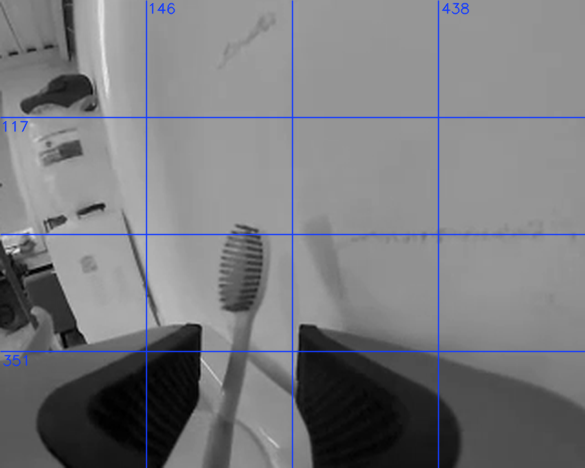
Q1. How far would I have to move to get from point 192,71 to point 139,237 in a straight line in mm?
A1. 669 mm

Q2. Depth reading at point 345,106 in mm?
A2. 76 mm

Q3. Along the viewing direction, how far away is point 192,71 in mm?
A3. 143 mm

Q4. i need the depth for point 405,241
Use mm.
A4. 79 mm

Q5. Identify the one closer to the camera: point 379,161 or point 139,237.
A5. point 379,161

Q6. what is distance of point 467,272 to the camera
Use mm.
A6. 67 mm

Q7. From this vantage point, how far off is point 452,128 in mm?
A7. 57 mm

